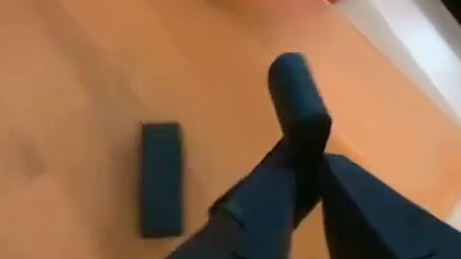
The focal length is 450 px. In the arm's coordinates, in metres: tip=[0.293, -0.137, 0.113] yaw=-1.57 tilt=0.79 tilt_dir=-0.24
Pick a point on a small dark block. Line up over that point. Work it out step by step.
Small dark block: pixel (162, 137)
Going straight down, the gripper lands at: (232, 235)
Error right in the image ≈ -0.039 m
Error up in the image ≈ 0.042 m
Image right, in the arm's axes = (cos(yaw), sin(yaw)) = (cos(-1.57), sin(-1.57)) = (0.001, -1.000)
Image up, in the arm's axes = (-sin(yaw), cos(yaw)) = (1.000, 0.001)
Move = error right × image right + error up × image up = -0.039 × (0.001, -1.000) + 0.042 × (1.000, 0.001) = (0.042, 0.039) m
Goal = tip + move = (0.293, -0.137) + (0.042, 0.039) = (0.335, -0.098) m
Distance to move = √(0.042² + 0.039²) = 0.057 m
Lined up already (within 0.02 m)? 0.057 ≥ 0.02, so no
